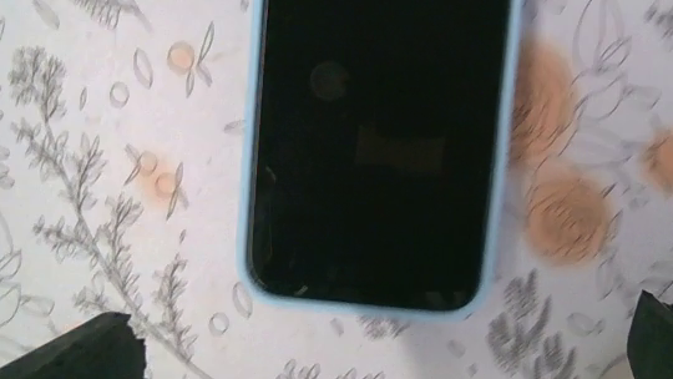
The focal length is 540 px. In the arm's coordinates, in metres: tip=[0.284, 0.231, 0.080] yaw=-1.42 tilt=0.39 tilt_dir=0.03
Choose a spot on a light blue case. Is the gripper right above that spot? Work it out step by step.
Light blue case: pixel (334, 307)
Going straight down, the gripper lands at: (389, 252)
Offset right in the picture ≈ -0.017 m
Offset up in the picture ≈ -0.016 m
Picture right, in the arm's axes = (cos(yaw), sin(yaw)) = (cos(-1.42), sin(-1.42)) = (0.150, -0.989)
Picture up, in the arm's axes = (-sin(yaw), cos(yaw)) = (0.989, 0.150)
Move = offset right × picture right + offset up × picture up = -0.017 × (0.150, -0.989) + (-0.016) × (0.989, 0.150) = (-0.018, 0.014) m
Goal = tip + move = (0.284, 0.231) + (-0.018, 0.014) = (0.266, 0.245) m
Distance to move = √((-0.018)² + 0.014²) = 0.023 m
Lined up (within 0.02 m)? 0.023 ≥ 0.02, so no
